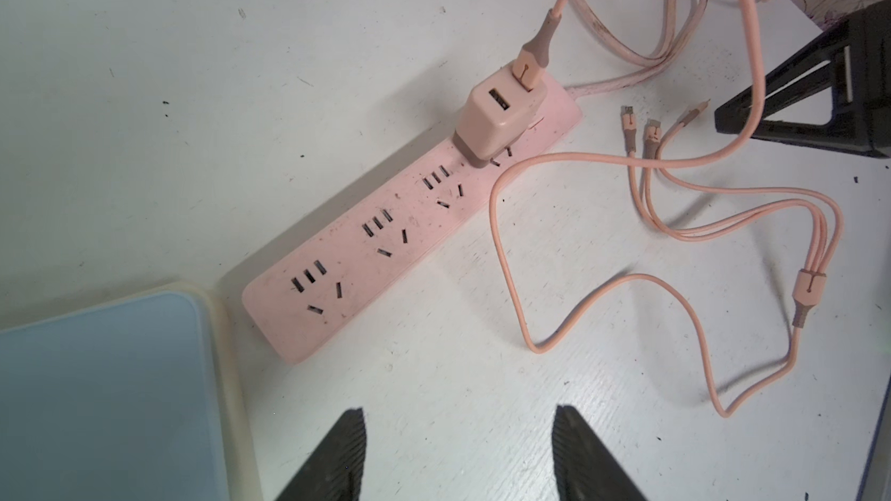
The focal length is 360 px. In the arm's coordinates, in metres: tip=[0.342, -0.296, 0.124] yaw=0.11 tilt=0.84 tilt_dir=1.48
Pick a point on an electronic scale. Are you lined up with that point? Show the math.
Electronic scale: at (86, 405)
Spot straight below the gripper: (420, 392)
Error right in the image ≈ -0.134 m
Error up in the image ≈ 0.002 m
Image right, in the arm's axes = (cos(yaw), sin(yaw)) = (cos(0.11), sin(0.11)) = (0.994, 0.110)
Image up, in the arm's axes = (-sin(yaw), cos(yaw)) = (-0.110, 0.994)
Move = error right × image right + error up × image up = -0.134 × (0.994, 0.110) + 0.002 × (-0.110, 0.994) = (-0.133, -0.013) m
Goal = tip + move = (0.342, -0.296) + (-0.133, -0.013) = (0.209, -0.309) m
Length of the move = √((-0.133)² + (-0.013)²) = 0.134 m
Lined up (within 0.02 m)? 0.134 ≥ 0.02, so no
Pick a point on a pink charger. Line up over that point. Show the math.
Pink charger: at (501, 120)
Spot straight below the gripper: (420, 392)
Error right in the image ≈ 0.028 m
Error up in the image ≈ 0.120 m
Image right, in the arm's axes = (cos(yaw), sin(yaw)) = (cos(0.11), sin(0.11)) = (0.994, 0.110)
Image up, in the arm's axes = (-sin(yaw), cos(yaw)) = (-0.110, 0.994)
Move = error right × image right + error up × image up = 0.028 × (0.994, 0.110) + 0.120 × (-0.110, 0.994) = (0.015, 0.122) m
Goal = tip + move = (0.342, -0.296) + (0.015, 0.122) = (0.357, -0.174) m
Length of the move = √(0.015² + 0.122²) = 0.123 m
Lined up before the move (within 0.02 m)? 0.123 ≥ 0.02, so no
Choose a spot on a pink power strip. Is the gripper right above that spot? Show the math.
Pink power strip: at (400, 224)
Spot straight below the gripper: (420, 392)
Error right in the image ≈ -0.016 m
Error up in the image ≈ 0.081 m
Image right, in the arm's axes = (cos(yaw), sin(yaw)) = (cos(0.11), sin(0.11)) = (0.994, 0.110)
Image up, in the arm's axes = (-sin(yaw), cos(yaw)) = (-0.110, 0.994)
Move = error right × image right + error up × image up = -0.016 × (0.994, 0.110) + 0.081 × (-0.110, 0.994) = (-0.025, 0.079) m
Goal = tip + move = (0.342, -0.296) + (-0.025, 0.079) = (0.317, -0.217) m
Length of the move = √((-0.025)² + 0.079²) = 0.083 m
Lined up (within 0.02 m)? 0.083 ≥ 0.02, so no
